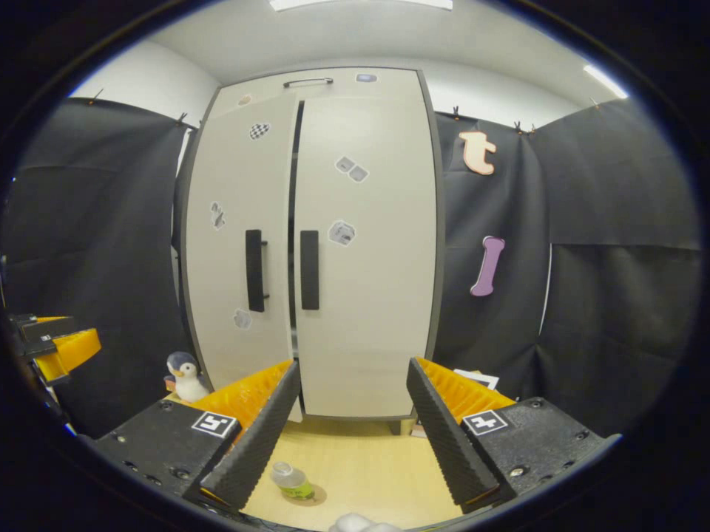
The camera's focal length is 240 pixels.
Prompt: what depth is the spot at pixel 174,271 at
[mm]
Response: 886mm.

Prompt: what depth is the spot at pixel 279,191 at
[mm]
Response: 354mm.

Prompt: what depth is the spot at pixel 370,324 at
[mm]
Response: 392mm.

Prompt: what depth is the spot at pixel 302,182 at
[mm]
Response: 350mm.

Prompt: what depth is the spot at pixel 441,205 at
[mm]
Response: 395mm.

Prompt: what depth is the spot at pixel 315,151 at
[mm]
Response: 351mm.

